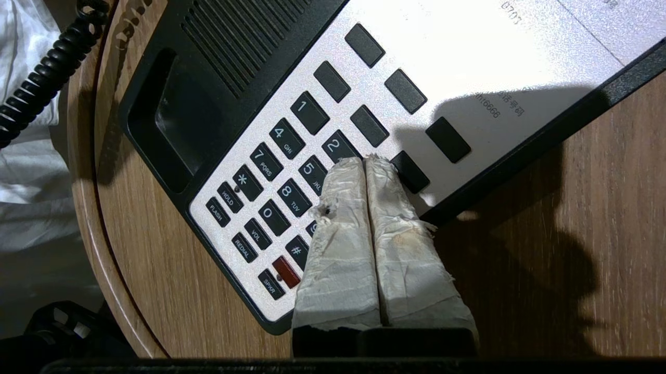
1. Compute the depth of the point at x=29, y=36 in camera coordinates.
I'd estimate 30.4 cm.
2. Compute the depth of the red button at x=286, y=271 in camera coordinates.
I'd estimate 14.9 cm.
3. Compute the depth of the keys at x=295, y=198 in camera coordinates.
I'd estimate 13.8 cm.
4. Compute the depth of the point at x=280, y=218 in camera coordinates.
I'd estimate 14.4 cm.
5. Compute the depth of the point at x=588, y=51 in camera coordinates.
I'd estimate 9.0 cm.
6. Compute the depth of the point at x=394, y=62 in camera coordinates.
I'd estimate 11.0 cm.
